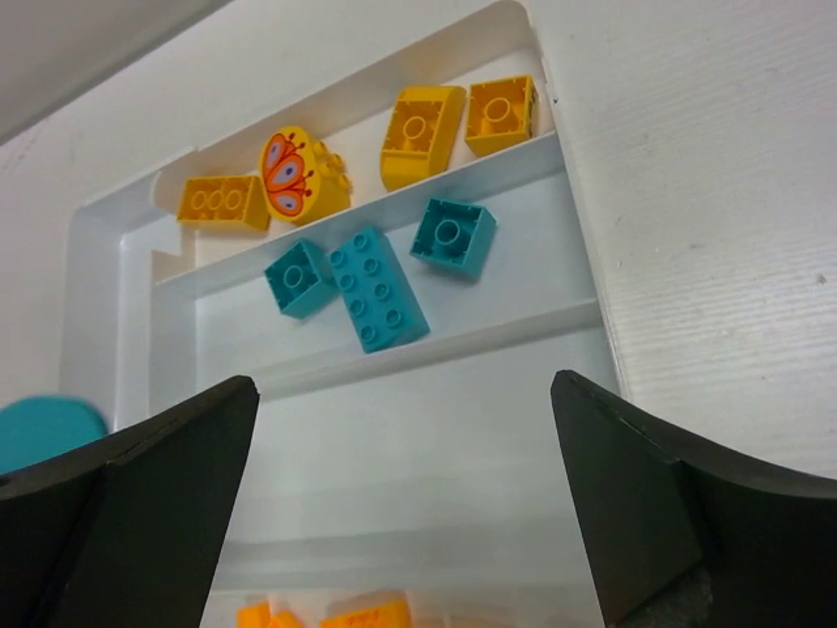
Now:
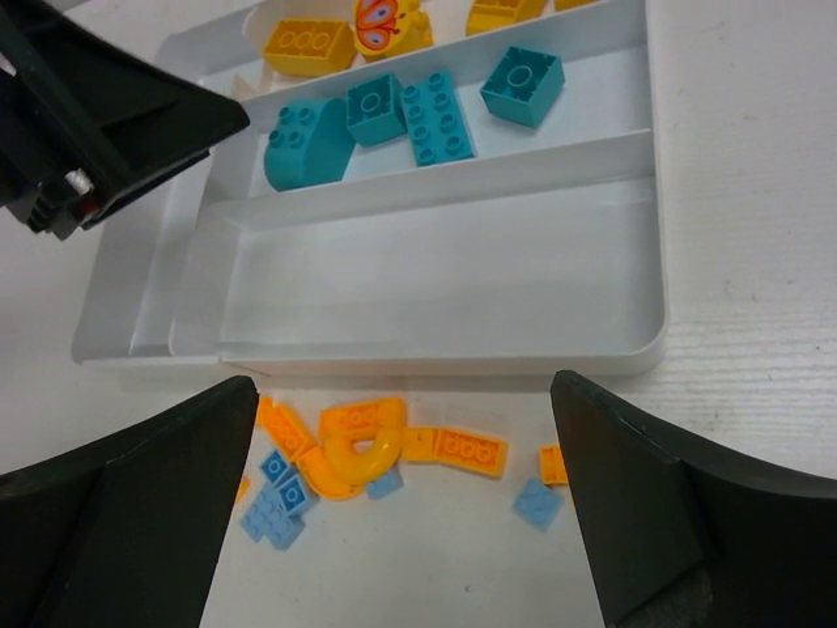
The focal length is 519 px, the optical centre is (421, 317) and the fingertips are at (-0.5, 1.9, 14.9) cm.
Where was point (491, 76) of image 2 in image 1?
[417, 234]
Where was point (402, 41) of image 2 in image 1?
[316, 201]
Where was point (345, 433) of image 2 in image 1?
out of view
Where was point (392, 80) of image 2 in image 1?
[310, 250]
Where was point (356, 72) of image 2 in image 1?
[273, 243]
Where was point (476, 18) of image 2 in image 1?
[389, 163]
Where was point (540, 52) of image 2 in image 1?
[464, 204]
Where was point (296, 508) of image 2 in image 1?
out of view
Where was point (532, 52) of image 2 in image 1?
[455, 205]
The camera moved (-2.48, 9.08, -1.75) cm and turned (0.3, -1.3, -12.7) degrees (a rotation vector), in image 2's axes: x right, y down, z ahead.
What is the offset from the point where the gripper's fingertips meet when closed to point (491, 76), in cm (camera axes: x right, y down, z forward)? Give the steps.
In image 1: (417, 234)
Lens distortion: small
Without the rotation = (417, 234) rotated by (-0.3, 1.3, 12.7) degrees = (447, 239)
Disparity in y = 239 - 76 = 163 px
Pixels from centre = 239 - 317 = -78 px
Depth = (focal length * move down - pixels from centre * move ahead) / disparity = (519 * 9.08 - (-78) * (-1.75)) / 163 = (4712.52 - 136.5) / 163 = 4576.02 / 163 = 28.1 cm
Right of the camera = (x - centre x) * depth / focal length = (491 - 421) * 28.1 / 519 = 3.8 cm
Down from the camera = (y - centre y) * depth / focal length = (76 - 317) * 28.1 / 519 = -13.0 cm
Offset = (right, down, depth) - fingertips = (3.8, -13.0, 28.1) - (-0.5, 1.9, 14.9) = (4.3, -14.9, 13.2) cm
Between the fingers? no
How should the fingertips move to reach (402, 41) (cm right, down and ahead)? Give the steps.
In image 1: (316, 201)
Lens distortion: small
Without the rotation = (316, 201) rotated by (-0.3, 1.3, 12.7) degrees = (356, 185)
Disparity in y = 185 - 41 = 144 px
Pixels from centre = 185 - 317 = -132 px
Depth = (focal length * move down - pixels from centre * move ahead) / disparity = (519 * 9.08 - (-132) * (-1.75)) / 144 = (4712.52 - 231) / 144 = 4481.52 / 144 = 31.1 cm
Right of the camera ~ -1.1 cm
Down from the camera ~ -16.7 cm
Offset = (right, down, depth) - fingertips = (-1.1, -16.7, 31.1) - (-0.5, 1.9, 14.9) = (-0.6, -18.6, 16.2) cm
Between the fingers? no
